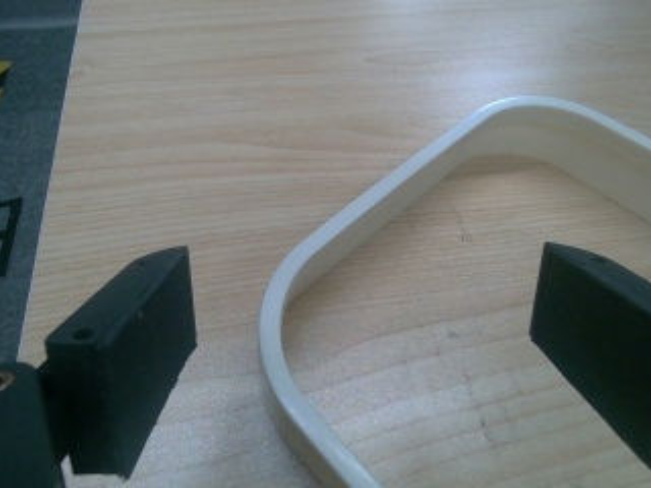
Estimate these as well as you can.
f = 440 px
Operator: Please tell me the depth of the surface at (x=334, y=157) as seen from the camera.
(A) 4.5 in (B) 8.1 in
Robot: B
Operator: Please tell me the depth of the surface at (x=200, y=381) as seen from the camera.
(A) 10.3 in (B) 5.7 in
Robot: B
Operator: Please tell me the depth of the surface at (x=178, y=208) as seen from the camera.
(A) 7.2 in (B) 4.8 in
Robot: A
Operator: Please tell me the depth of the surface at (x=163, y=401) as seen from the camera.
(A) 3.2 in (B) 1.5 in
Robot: A
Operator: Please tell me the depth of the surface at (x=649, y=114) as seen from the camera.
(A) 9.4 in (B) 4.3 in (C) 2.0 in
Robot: A
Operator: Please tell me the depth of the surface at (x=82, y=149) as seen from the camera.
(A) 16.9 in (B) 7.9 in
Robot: B
